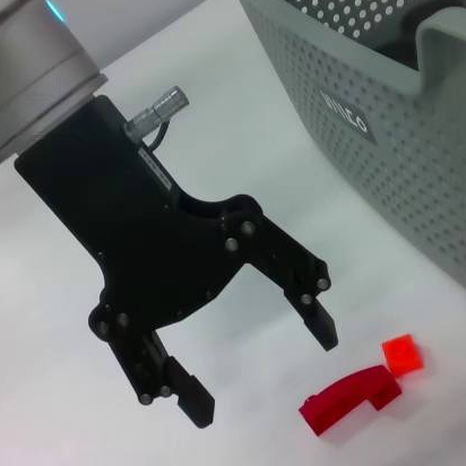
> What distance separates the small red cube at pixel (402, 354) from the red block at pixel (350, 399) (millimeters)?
34
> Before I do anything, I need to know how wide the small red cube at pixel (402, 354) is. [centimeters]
1.7
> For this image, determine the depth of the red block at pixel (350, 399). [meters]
0.338
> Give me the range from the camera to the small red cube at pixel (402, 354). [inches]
13.4
